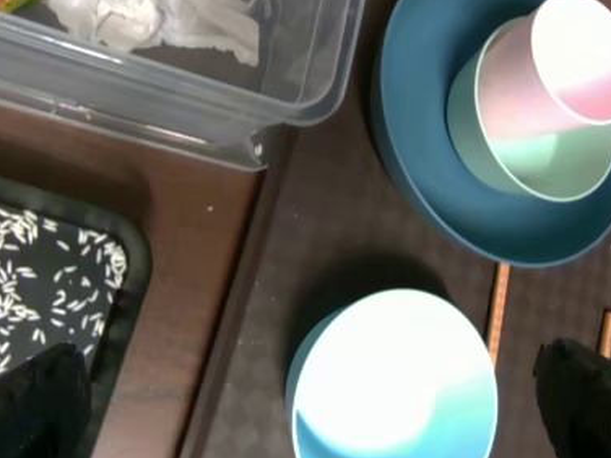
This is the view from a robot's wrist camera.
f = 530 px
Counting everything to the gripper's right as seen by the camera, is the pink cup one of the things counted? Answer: yes
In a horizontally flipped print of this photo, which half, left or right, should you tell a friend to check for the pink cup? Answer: left
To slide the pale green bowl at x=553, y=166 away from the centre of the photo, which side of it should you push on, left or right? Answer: left
